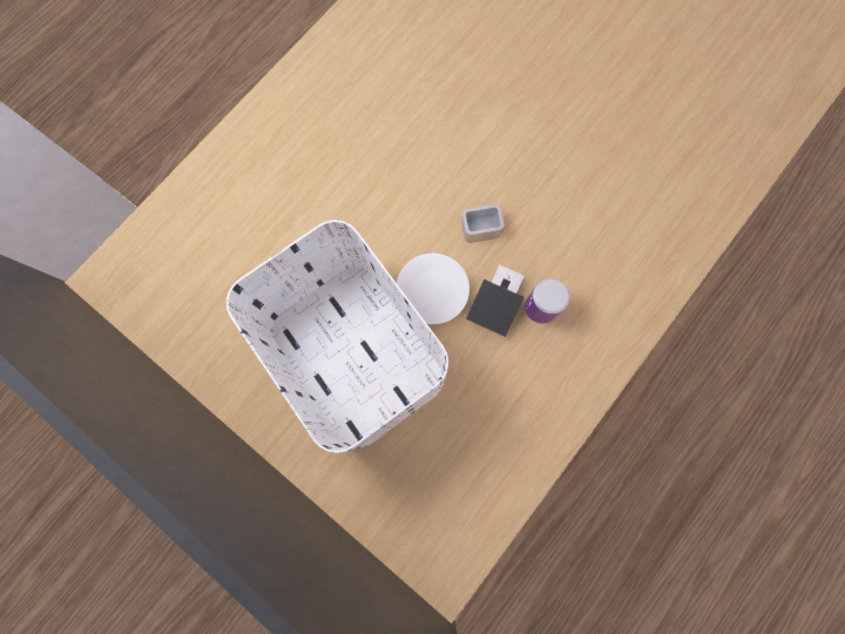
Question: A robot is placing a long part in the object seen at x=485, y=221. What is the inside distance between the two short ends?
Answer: 71 mm

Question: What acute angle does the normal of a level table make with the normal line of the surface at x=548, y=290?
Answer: 0 deg

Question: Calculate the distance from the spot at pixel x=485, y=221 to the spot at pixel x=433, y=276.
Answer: 175 mm

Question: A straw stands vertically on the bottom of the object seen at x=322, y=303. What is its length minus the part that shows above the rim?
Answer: 270 mm

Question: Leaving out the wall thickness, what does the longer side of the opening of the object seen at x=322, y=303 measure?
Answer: 345 mm

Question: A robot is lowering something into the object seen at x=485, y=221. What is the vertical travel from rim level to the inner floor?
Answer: 46 mm

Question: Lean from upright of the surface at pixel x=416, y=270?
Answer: 69 deg

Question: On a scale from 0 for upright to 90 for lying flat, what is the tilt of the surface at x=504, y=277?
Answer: 90 deg

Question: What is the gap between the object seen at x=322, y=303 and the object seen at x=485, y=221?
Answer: 216 mm

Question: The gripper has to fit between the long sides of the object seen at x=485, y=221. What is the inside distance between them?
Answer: 46 mm

